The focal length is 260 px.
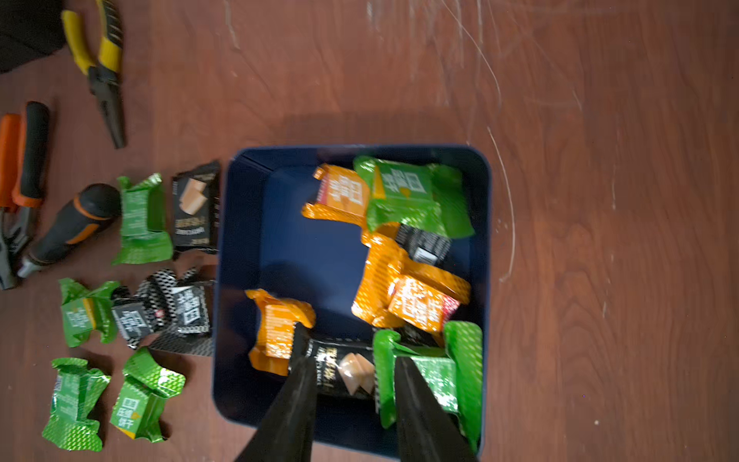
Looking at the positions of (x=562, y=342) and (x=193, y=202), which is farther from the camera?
(x=193, y=202)

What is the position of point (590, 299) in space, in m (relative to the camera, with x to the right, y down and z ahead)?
(0.177, 0.051, 0.197)

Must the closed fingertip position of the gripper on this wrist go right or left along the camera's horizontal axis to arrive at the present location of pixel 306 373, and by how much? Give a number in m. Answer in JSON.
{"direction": "left", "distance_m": 0.018}

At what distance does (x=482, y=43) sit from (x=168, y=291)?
364 mm

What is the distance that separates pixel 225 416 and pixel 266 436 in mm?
165

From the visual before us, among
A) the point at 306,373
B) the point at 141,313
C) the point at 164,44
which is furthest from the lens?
the point at 164,44

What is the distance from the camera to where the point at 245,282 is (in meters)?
0.224

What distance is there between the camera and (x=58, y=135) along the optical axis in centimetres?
29.6

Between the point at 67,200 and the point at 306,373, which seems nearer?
the point at 306,373

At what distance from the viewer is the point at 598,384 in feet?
0.636

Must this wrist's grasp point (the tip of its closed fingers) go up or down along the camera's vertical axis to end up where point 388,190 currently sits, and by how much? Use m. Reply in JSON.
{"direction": "up", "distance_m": 0.074}

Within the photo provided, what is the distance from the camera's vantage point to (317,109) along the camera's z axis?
24.3 centimetres

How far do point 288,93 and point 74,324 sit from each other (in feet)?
1.001

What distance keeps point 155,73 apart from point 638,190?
1.497 ft

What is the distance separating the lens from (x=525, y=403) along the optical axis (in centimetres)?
20.2

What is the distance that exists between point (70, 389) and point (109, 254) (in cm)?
12.7

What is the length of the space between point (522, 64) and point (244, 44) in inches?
10.23

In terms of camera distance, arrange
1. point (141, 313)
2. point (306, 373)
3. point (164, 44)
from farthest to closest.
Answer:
point (164, 44), point (141, 313), point (306, 373)

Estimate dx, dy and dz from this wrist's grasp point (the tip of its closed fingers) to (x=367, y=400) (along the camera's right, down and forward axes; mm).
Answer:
(6, 76, 109)

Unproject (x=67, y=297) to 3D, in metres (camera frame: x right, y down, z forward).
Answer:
(-0.303, 0.068, 0.269)

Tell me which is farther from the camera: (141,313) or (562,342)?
(141,313)

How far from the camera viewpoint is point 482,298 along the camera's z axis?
0.557 ft

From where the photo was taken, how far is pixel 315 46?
0.247 meters

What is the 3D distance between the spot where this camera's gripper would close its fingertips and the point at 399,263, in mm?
104

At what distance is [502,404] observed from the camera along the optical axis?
0.670 ft

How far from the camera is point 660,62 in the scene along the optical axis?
0.652ft

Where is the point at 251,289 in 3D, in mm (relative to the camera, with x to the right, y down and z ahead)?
(-96, 52, 234)
